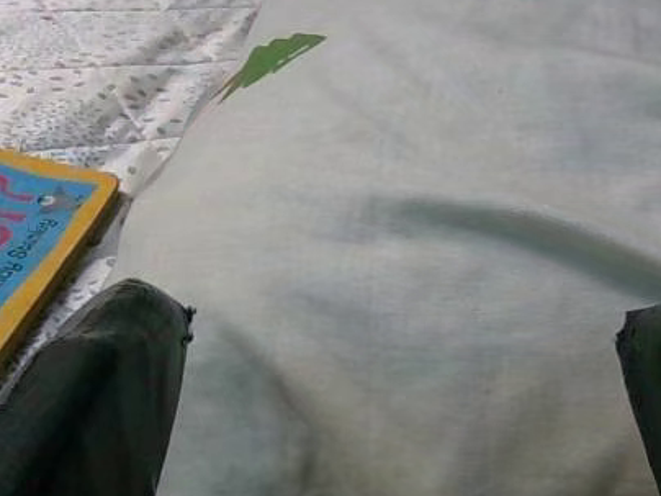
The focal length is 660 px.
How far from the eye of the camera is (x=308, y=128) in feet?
0.715

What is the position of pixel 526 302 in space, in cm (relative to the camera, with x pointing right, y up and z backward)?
(4.9, -1.4, -16.6)

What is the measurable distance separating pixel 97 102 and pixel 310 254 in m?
0.340

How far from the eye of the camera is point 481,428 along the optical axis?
0.538 ft

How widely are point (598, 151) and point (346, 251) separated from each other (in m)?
0.072

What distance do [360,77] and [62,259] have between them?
0.623ft

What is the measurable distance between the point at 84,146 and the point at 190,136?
0.645 ft

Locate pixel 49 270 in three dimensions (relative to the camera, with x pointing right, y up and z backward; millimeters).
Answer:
(-135, -12, -329)

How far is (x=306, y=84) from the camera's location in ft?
0.772

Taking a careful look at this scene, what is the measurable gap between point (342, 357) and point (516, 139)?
0.077 m

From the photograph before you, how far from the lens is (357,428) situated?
6.87 inches

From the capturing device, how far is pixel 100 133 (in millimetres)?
447

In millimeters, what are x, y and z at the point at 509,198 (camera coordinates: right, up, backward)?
(46, 13, -174)

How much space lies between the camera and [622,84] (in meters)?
0.192

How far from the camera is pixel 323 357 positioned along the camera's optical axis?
179 millimetres

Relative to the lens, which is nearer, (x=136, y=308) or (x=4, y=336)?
(x=136, y=308)

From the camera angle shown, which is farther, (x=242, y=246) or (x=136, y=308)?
(x=242, y=246)

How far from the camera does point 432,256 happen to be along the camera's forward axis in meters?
0.176

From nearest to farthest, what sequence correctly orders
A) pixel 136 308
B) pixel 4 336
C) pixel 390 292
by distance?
pixel 136 308
pixel 390 292
pixel 4 336

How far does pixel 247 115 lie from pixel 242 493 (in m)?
0.127

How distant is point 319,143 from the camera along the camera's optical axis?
0.211 meters

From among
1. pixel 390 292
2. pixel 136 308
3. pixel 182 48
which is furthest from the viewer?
pixel 182 48
